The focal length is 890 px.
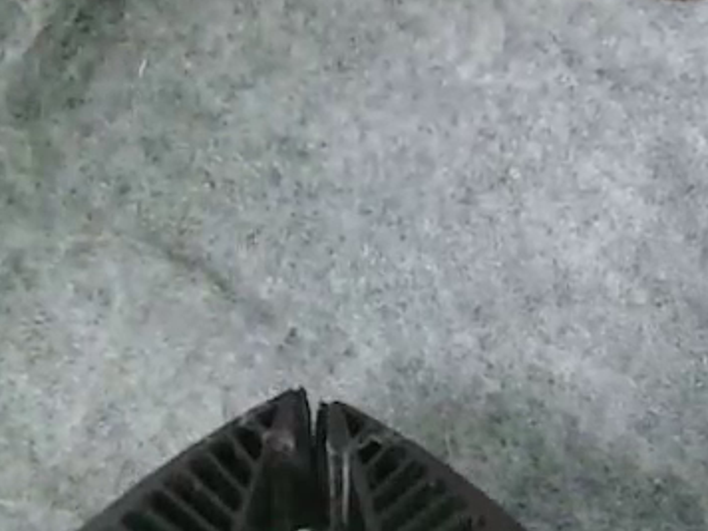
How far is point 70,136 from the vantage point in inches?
6.74

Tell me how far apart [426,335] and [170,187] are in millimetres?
55

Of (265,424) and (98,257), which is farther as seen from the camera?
(98,257)

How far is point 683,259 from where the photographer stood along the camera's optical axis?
17.1 cm

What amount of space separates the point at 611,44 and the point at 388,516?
0.119 meters

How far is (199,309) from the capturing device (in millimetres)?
162

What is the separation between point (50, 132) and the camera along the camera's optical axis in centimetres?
17.1

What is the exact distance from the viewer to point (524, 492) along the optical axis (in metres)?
0.155

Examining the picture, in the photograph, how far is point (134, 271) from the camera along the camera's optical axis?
6.45 inches

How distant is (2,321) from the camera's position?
0.159 m

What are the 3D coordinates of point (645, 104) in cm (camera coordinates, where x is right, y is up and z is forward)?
(5.9, 3.3, 18.1)

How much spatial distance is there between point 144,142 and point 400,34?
0.056 metres

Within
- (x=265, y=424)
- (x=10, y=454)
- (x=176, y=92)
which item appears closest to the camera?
(x=265, y=424)

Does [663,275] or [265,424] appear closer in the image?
[265,424]

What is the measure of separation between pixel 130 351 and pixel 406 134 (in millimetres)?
66

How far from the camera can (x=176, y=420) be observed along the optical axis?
15.6 centimetres

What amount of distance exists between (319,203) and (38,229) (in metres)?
0.051

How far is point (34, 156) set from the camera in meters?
0.169

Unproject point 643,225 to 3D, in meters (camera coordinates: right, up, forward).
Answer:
(0.056, 0.008, 0.173)

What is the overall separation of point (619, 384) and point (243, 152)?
0.272ft

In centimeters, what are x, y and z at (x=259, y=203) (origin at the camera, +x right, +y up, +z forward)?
(-1.8, 1.2, 17.0)

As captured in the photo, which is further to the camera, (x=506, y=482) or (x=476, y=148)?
(x=476, y=148)

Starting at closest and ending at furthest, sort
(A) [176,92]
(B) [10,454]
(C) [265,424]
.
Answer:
(C) [265,424] → (B) [10,454] → (A) [176,92]
